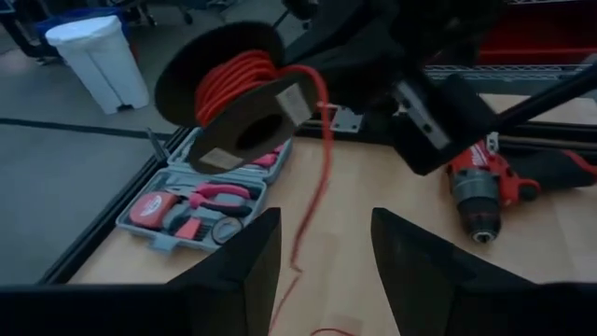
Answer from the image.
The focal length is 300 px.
1. Would the gripper still be short of the black spool seen at 238,107 after advancing 1 centimetre in the direction it points? True or false?
true
2. how far to strafe and how far to raise or lower to aim at the black spool seen at 238,107
A rough figure will do. Don't use digits.
four centimetres left, four centimetres up
